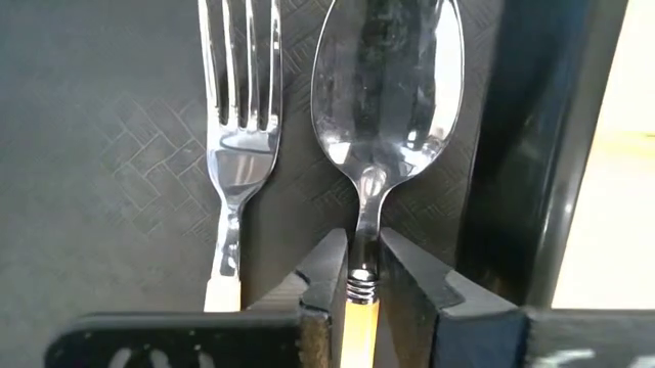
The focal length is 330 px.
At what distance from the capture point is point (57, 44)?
11.1 cm

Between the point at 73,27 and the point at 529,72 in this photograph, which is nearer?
the point at 529,72

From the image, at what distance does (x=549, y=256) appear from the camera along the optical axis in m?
0.086

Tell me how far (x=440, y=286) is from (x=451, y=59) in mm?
57

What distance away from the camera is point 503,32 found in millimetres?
94

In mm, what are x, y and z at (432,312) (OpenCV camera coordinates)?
(19, 24, 63)

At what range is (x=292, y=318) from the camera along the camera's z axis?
0.035 metres

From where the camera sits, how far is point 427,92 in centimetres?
8.8

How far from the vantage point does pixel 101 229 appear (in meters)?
0.121

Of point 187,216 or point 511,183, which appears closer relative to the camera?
point 511,183

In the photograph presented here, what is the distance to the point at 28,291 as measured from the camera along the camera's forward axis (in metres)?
0.128

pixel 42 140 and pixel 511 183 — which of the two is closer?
pixel 511 183

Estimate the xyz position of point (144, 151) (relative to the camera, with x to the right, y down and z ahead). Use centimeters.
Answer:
(-6.5, -1.2, 11.4)

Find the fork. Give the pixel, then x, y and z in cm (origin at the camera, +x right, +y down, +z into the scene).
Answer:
[237, 123], at (-3.0, -2.0, 10.6)

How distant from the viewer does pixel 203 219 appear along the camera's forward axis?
116 mm

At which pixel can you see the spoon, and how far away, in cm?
(386, 93), 8.9 cm

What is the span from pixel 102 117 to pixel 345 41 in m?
0.088

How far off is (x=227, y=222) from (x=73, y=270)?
0.227ft

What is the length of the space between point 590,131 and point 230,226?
0.341 ft
